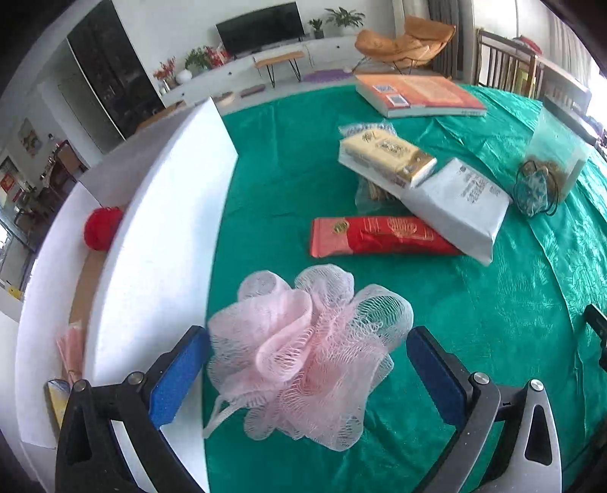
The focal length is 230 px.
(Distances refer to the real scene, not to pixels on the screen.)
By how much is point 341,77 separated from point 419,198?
2282mm

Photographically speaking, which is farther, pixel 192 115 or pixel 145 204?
pixel 192 115

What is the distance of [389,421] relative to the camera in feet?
0.379

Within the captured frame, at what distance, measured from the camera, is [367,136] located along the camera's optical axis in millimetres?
183

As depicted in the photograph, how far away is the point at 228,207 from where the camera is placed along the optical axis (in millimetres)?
241

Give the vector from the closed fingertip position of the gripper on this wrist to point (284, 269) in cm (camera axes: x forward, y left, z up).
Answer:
(5.7, 1.8, 2.8)

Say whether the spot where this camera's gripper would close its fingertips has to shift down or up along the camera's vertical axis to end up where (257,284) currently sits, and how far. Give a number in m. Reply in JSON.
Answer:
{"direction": "up", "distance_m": 0.023}

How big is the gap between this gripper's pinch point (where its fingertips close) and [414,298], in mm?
81

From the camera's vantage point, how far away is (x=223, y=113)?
176.6cm

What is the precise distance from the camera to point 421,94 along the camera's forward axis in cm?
26.9

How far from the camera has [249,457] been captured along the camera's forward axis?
11.6cm

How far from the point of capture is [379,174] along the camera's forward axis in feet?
0.564

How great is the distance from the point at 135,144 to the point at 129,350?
10.80 inches

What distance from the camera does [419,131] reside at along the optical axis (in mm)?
250

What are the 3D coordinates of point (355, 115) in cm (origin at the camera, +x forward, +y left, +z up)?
(29.2, -7.1, 21.4)

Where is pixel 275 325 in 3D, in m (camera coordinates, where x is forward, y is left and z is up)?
(0.095, 0.013, -0.027)

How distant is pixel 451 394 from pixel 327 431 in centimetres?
5.5

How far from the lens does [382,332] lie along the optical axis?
0.101 meters

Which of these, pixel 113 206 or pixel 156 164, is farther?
pixel 113 206

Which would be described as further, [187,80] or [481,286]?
[187,80]

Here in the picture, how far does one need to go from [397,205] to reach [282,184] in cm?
12.2

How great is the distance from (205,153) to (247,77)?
2.539 meters

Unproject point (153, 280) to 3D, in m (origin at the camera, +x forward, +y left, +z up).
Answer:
(0.124, 0.097, -0.012)

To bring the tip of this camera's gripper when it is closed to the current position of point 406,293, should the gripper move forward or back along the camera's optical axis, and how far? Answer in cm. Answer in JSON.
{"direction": "forward", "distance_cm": 2.6}

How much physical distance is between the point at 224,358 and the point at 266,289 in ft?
0.127

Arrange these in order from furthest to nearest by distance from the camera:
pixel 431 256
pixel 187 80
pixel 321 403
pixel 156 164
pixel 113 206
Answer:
pixel 187 80, pixel 113 206, pixel 431 256, pixel 156 164, pixel 321 403

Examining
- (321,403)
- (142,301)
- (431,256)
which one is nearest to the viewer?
(321,403)
